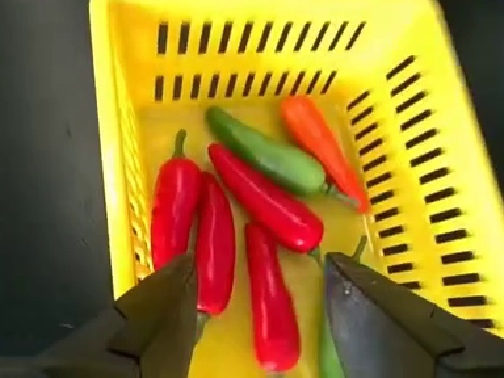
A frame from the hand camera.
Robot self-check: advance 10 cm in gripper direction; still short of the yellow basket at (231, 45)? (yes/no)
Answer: no
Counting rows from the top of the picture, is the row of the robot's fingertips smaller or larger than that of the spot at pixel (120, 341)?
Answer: smaller
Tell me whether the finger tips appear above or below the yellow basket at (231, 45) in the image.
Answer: below
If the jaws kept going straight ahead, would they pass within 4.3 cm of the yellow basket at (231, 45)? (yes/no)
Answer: no
